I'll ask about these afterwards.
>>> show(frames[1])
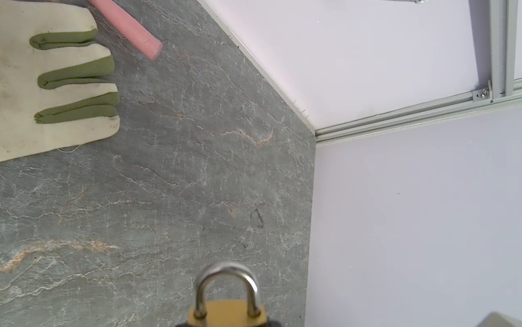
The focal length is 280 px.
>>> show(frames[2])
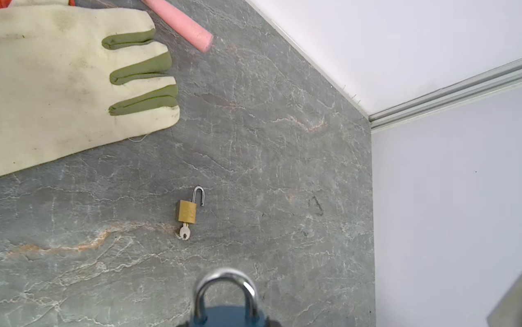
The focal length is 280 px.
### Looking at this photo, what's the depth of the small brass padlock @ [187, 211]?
0.331 m

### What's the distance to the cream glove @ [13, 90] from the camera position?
0.228 m

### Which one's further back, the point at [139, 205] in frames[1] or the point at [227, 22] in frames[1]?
The point at [227, 22] in frames[1]

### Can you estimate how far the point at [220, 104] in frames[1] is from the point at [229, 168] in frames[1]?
0.107 m

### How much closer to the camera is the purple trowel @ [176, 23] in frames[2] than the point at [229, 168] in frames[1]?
0.131 m

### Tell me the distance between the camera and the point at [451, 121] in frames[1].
0.724 m

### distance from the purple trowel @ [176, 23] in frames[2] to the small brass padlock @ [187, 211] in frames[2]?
0.233 m

